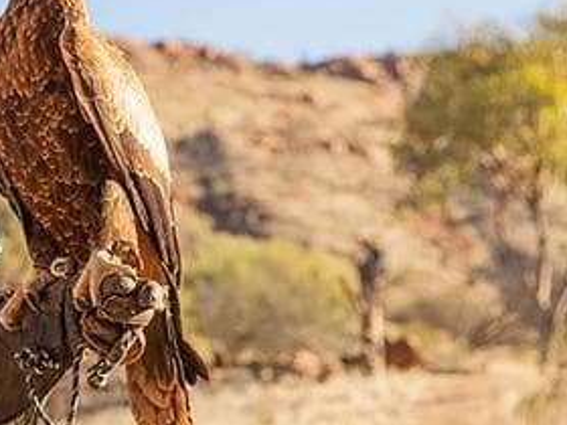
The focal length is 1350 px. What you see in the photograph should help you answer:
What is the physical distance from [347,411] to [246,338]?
922cm

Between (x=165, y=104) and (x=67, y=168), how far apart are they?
177ft

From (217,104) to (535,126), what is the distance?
36673mm

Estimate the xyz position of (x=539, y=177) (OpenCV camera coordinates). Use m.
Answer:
(4.17, -0.59, 22.79)

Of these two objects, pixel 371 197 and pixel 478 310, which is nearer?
pixel 478 310

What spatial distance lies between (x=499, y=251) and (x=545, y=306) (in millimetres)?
20588

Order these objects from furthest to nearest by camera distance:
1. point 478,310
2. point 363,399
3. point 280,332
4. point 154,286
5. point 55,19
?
point 478,310
point 280,332
point 363,399
point 55,19
point 154,286

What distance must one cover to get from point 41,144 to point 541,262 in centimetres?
1950

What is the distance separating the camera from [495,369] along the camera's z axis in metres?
23.1

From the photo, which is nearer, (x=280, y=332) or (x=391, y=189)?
(x=280, y=332)

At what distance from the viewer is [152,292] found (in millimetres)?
2218

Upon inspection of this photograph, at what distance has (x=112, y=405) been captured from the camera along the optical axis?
18.8m

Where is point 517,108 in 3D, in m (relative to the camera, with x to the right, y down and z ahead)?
(3.70, -1.67, 22.02)

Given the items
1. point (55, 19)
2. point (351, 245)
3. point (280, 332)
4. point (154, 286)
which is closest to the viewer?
point (154, 286)

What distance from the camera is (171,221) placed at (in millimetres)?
2789

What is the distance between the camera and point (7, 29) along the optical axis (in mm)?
2816

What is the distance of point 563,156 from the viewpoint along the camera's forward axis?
22.0 meters

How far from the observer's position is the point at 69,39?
2681 millimetres

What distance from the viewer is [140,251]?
274 cm

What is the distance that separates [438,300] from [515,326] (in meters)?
3.75

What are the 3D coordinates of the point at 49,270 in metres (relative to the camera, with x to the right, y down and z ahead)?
(-0.48, 0.12, 2.76)

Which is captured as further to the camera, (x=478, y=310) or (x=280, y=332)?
(x=478, y=310)

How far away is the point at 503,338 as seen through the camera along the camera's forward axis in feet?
104
